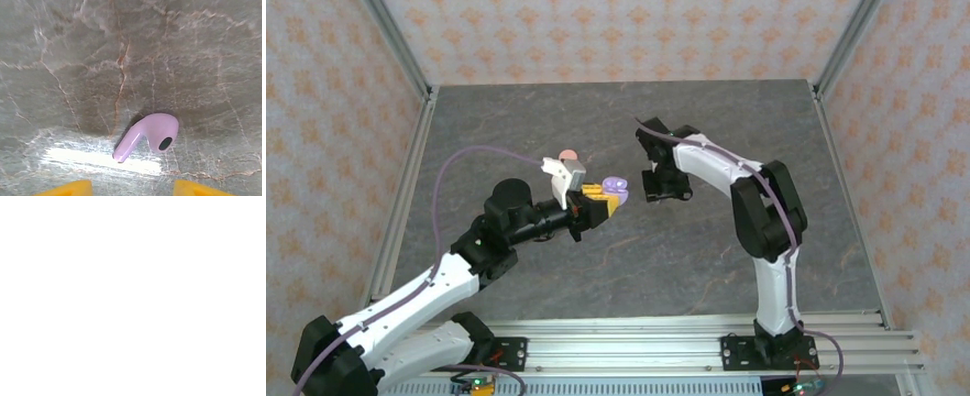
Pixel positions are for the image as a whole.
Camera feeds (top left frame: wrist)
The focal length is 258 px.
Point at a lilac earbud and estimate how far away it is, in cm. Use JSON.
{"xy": [149, 135], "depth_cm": 10.5}
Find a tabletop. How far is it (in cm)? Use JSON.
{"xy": [18, 38], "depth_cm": 10.0}
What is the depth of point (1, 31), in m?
0.10
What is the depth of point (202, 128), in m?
0.11
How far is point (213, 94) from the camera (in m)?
0.11
